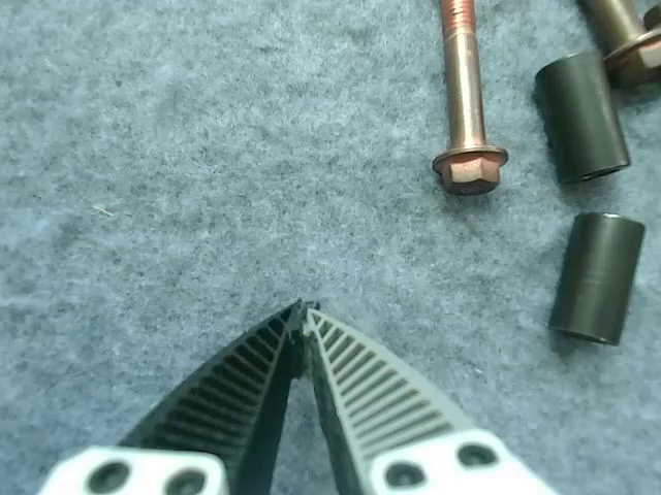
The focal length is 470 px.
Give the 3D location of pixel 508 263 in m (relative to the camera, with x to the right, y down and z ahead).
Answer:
(0.050, 0.005, 0.132)

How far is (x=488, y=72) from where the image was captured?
0.451 ft

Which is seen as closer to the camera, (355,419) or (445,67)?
(355,419)

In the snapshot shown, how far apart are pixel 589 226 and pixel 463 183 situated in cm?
3.7

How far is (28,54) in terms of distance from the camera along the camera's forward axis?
138mm

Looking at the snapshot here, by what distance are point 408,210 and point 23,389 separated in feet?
0.388

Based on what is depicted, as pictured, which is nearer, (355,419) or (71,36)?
(355,419)

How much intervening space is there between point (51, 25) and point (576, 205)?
163mm

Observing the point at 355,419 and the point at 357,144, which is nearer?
the point at 355,419

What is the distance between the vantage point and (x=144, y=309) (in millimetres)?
131

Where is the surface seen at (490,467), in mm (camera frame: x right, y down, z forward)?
(25, 35, 73)

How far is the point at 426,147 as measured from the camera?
13.5 cm

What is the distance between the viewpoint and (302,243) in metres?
0.132

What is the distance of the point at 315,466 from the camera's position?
5.06 inches

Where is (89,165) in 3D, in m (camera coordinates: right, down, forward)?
(-0.069, -0.023, 0.135)

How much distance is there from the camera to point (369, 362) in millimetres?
104

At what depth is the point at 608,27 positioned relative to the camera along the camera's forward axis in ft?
0.440

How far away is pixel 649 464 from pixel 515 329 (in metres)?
0.051

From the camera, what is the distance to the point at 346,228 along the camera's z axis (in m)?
0.133

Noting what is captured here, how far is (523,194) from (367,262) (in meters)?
0.049

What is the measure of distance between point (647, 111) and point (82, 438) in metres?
0.185
